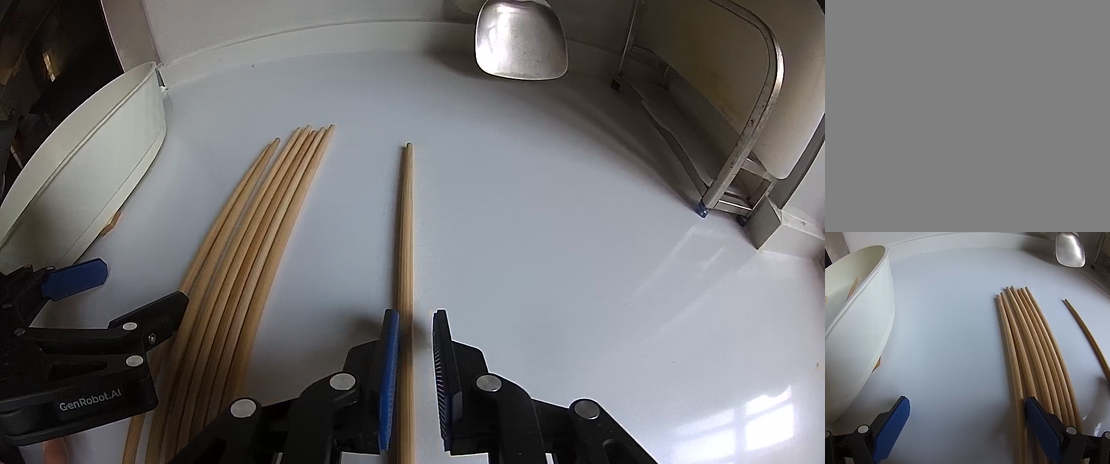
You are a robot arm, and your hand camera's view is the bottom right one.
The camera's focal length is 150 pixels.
> How far from the camera would you say the white plastic box at [843, 329] is? Measure in cm. No need to be exact.
7
> How far from the camera would you say the surface at [983, 460] is? Measure in cm. No need to be exact.
9
> How far from the camera would you say the surface at [881, 429] is? Measure in cm. No need to be exact.
7
> How far from the camera would you say the surface at [947, 245] is? Measure in cm. No need to be exact.
30
> How far from the camera would you say the surface at [908, 459] is? Measure in cm. No need to be exact.
9
> How far from the camera would you say the surface at [979, 405] is? Measure in cm. No need to be exact.
12
> What's the camera's distance to the surface at [943, 295]? Measure in cm. No need to be exact.
20
> Is the surface at [875, 394] less than 20cm from the camera? (yes/no)
yes
